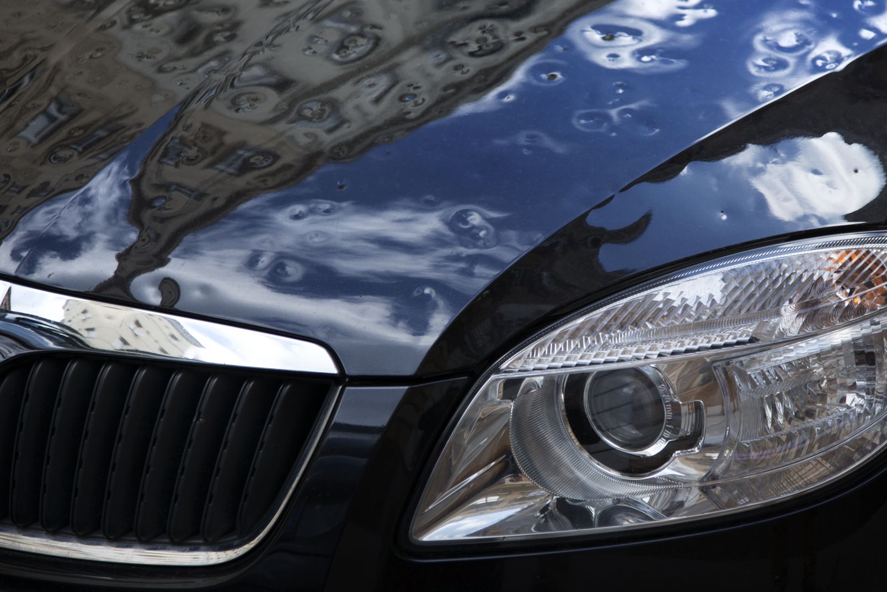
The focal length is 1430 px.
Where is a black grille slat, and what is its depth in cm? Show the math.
Pixel: (100, 447)
Edges: (80, 534), (117, 364)
Size in pixels = sqrt((117 - 80)**2 + (534 - 364)**2) = 174 px
Real size ~ 13.5 cm
Depth = focal length * real size / size in pixels = 1430 * 13.5 / 174 = 110.9 cm
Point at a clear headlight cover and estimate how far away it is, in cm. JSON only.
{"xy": [709, 387], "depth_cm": 104.5}
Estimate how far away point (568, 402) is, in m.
1.044
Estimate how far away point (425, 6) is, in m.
1.288
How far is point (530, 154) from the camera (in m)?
1.110
